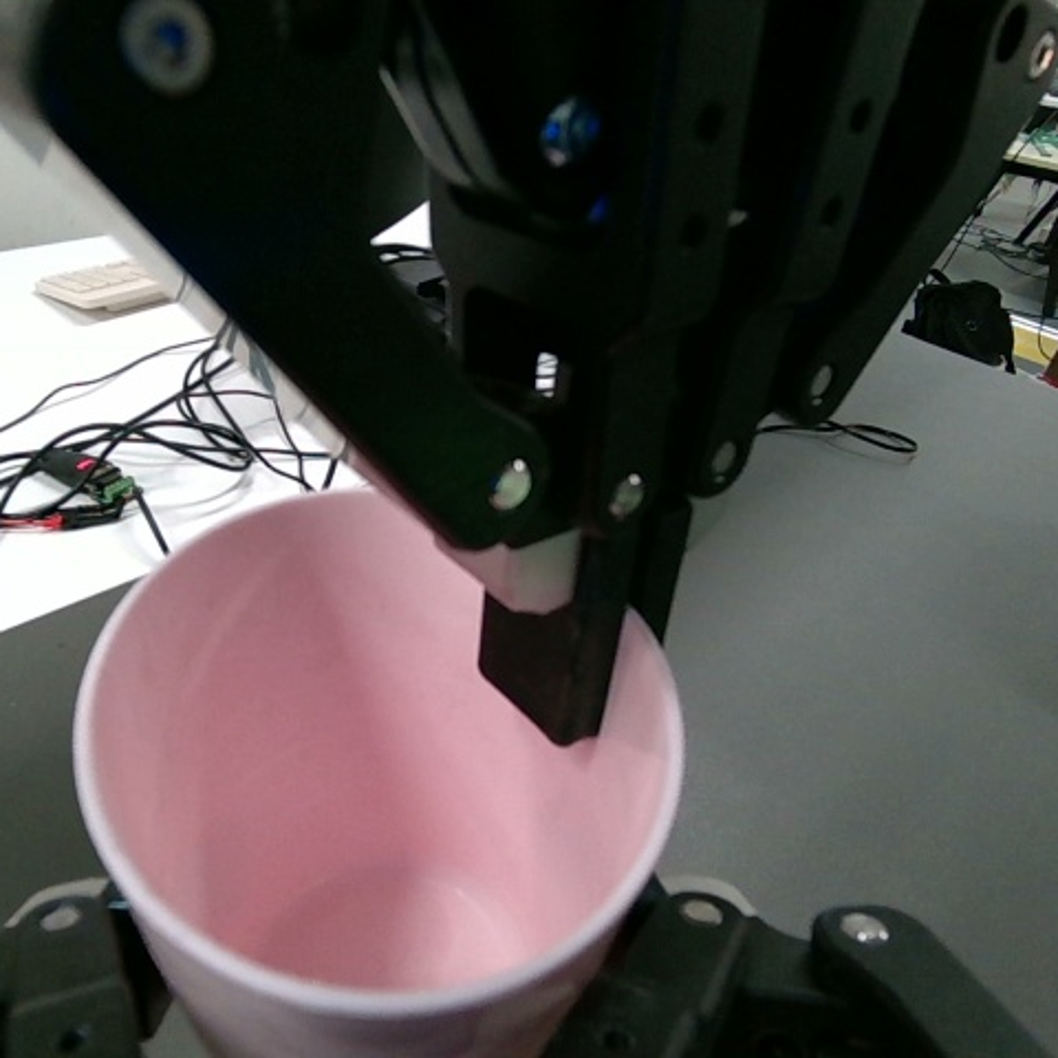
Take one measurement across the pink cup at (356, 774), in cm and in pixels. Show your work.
Physical span ≈ 6.4 cm
Opposite edges: (78, 774), (679, 774)
Span in the image = 679 - 78 = 601 px
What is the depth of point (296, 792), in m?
0.152
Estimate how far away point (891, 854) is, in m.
0.443
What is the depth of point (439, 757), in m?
0.154
